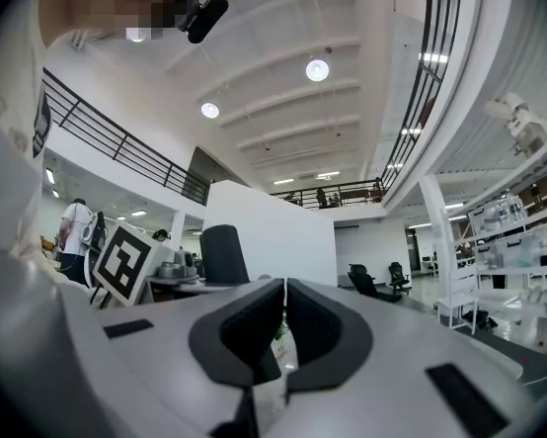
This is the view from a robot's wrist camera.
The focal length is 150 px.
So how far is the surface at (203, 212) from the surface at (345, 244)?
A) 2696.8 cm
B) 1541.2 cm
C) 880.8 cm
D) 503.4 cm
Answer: D
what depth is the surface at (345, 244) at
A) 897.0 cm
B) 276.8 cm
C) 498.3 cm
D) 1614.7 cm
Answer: C
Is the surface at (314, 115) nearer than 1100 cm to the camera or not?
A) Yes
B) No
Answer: A
